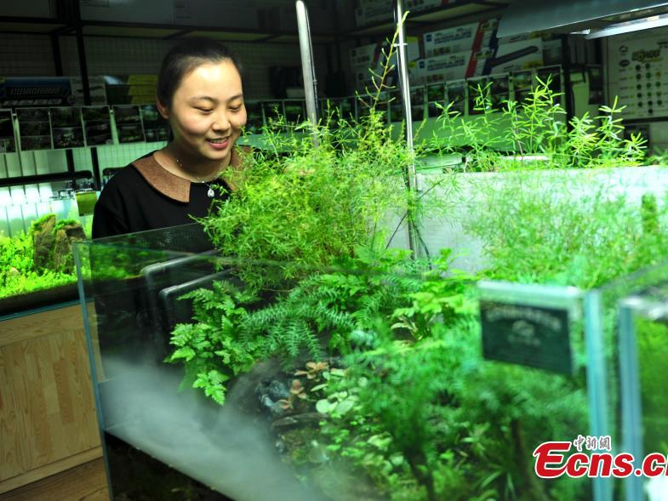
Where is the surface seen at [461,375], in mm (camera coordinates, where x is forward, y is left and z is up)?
(792, -147, -144)

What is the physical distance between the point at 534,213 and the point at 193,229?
819mm

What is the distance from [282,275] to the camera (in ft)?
3.50

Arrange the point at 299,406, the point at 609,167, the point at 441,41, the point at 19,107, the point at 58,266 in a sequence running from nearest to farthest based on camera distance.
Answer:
1. the point at 299,406
2. the point at 609,167
3. the point at 58,266
4. the point at 19,107
5. the point at 441,41

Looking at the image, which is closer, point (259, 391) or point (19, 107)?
point (259, 391)

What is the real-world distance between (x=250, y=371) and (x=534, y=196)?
1.93 feet

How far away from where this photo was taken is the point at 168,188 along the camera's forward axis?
6.40 ft

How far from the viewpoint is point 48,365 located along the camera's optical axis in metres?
2.82

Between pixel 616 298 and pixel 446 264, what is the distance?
0.70 m

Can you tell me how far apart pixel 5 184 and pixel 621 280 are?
10.8ft

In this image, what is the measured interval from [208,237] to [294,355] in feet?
1.94

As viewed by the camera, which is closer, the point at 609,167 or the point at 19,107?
the point at 609,167

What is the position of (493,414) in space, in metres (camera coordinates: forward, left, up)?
(0.78, -0.18, -0.19)

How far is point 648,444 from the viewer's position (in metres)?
0.70

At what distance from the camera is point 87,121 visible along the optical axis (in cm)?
367

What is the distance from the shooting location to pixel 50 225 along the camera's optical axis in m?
2.86

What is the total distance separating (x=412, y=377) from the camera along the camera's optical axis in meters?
0.85

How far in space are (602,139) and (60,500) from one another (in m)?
2.41

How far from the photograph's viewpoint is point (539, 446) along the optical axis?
2.48ft

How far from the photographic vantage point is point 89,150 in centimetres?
397

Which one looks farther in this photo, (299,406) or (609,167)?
(609,167)

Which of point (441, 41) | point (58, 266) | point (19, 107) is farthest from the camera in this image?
point (441, 41)

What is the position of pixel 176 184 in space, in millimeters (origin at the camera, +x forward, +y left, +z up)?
(1956, 452, 190)
